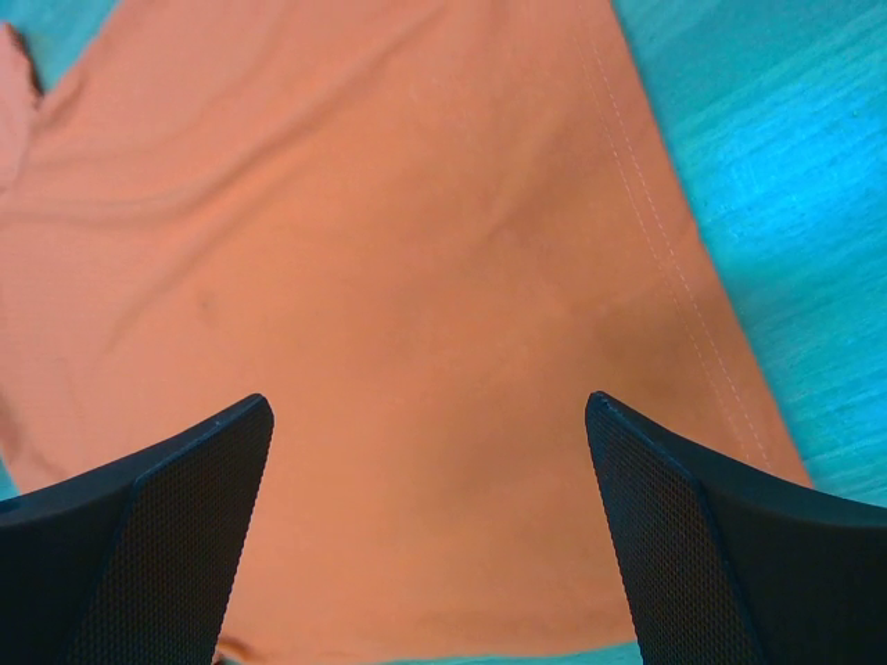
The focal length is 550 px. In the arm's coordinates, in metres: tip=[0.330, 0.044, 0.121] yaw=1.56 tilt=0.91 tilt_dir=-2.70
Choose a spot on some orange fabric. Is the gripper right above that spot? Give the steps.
Orange fabric: pixel (402, 220)
Where the gripper would land: (552, 361)
Gap right in the image ≈ -0.076 m
Gap up in the image ≈ 0.067 m
Image right, in the arm's axes = (cos(yaw), sin(yaw)) = (cos(1.56), sin(1.56)) = (0.011, 1.000)
Image up, in the arm's axes = (-sin(yaw), cos(yaw)) = (-1.000, 0.011)
Move = gap right × image right + gap up × image up = -0.076 × (0.011, 1.000) + 0.067 × (-1.000, 0.011) = (-0.068, -0.075) m
Target = tip + move = (0.330, 0.044) + (-0.068, -0.075) = (0.262, -0.031) m
Length of the move = √((-0.068)² + (-0.075)²) = 0.101 m
Lined up (within 0.02 m)? 0.101 ≥ 0.02, so no
